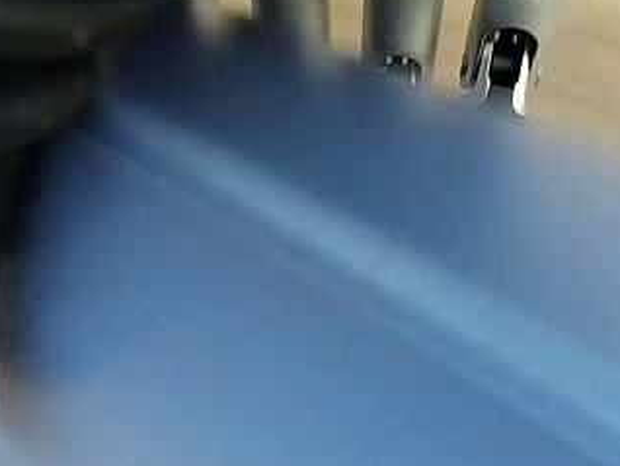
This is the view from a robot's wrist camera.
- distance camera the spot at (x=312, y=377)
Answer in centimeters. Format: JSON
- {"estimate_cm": 6.6}
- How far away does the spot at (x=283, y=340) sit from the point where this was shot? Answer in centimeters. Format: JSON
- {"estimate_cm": 6.6}
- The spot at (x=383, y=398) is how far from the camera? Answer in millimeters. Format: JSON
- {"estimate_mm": 64}
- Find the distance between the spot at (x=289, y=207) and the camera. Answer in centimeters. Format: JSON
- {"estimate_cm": 6.3}
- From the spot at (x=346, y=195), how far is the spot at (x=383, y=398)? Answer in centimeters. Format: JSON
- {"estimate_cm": 2.1}
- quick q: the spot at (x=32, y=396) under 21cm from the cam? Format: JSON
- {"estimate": true}
